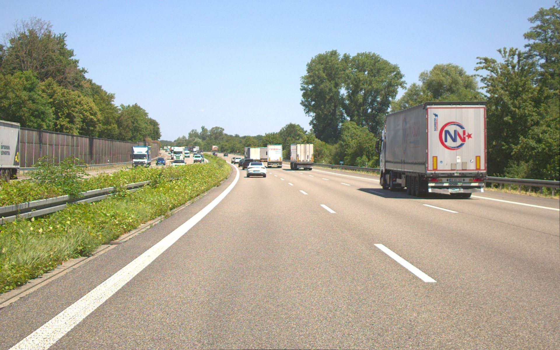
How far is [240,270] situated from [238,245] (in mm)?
4456

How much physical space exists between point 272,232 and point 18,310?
1176 centimetres

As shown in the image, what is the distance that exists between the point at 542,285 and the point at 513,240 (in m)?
7.14

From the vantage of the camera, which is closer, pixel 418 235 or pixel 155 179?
pixel 418 235

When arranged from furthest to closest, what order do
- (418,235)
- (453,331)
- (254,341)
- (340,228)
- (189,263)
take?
1. (340,228)
2. (418,235)
3. (189,263)
4. (453,331)
5. (254,341)

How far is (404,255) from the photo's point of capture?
16.6m

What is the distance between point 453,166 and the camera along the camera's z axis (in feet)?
134

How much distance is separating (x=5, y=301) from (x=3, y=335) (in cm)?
239

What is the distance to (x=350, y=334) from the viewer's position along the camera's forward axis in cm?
905

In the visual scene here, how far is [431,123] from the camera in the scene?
42959 mm

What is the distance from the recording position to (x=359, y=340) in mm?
8688

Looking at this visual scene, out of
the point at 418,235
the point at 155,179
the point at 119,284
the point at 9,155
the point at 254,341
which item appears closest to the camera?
the point at 254,341

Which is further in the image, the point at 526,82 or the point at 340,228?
the point at 526,82

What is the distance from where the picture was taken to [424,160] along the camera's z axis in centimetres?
4502

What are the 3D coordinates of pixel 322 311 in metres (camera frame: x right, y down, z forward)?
(0.46, 1.43, 10.35)

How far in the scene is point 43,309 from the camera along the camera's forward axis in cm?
1044

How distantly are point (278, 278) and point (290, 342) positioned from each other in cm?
475

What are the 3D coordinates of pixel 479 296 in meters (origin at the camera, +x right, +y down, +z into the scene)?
(2.37, 1.45, 11.73)

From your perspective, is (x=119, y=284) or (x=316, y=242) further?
(x=316, y=242)

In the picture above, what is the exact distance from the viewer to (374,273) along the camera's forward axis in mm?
14089

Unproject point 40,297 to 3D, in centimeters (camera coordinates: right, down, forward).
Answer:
(-272, 144, 1145)

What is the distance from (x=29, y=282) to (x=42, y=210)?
685cm

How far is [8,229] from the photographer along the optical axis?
16.0 meters
